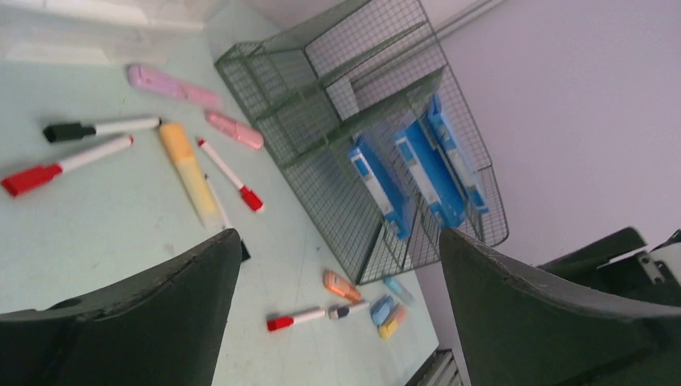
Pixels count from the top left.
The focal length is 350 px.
### Splitting the picture with one vertical line so the yellow highlighter at pixel (173,137) and the orange highlighter at pixel (336,285) land on different sides, which side gets the orange highlighter at pixel (336,285): left or right?
right

### If the orange highlighter at pixel (336,285) rolls and bumps the yellow highlighter at pixel (173,137), does the yellow highlighter at pixel (173,137) get pushed right or left as the camera sees it?
left

### If you swept your eyes up from the bottom edge of the picture, which of the orange highlighter at pixel (336,285) or the yellow highlighter at pixel (173,137) would you come to first?
the orange highlighter

